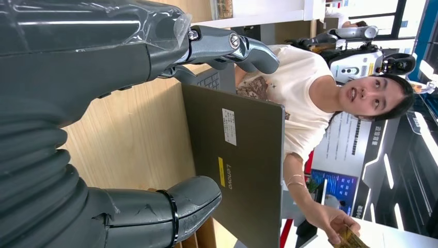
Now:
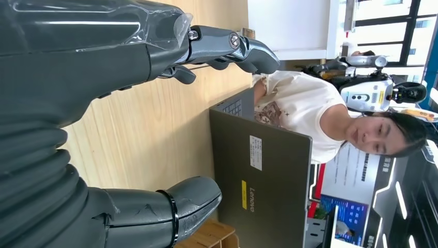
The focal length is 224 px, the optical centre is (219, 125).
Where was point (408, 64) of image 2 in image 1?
[399, 37]
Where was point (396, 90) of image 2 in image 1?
[385, 62]
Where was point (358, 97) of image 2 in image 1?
[348, 70]
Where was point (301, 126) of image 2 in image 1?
[290, 99]
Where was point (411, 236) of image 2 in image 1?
[396, 204]
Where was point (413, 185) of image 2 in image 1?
[401, 157]
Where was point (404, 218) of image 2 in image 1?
[391, 188]
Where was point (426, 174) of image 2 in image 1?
[413, 145]
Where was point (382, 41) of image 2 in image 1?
[374, 13]
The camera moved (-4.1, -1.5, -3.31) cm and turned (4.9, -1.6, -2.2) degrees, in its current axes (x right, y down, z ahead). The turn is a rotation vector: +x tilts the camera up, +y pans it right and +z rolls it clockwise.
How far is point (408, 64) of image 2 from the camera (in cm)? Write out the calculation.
In image 1: (399, 37)
Lens distortion: small
With the camera's turn undone = (399, 37) rotated by (-4.9, 1.6, 2.2) degrees = (407, 64)
Shift in x = 407 - 408 = -1 px, too small to triangulate
Estimated depth ≈ 454.6 cm
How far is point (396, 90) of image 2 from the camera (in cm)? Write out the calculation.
In image 1: (385, 62)
Lens distortion: small
With the camera's turn undone = (385, 62) rotated by (-4.9, 1.6, 2.2) degrees = (394, 88)
Shift in x = 394 - 396 = -2 px, too small to triangulate
Estimated depth ≈ 180.3 cm
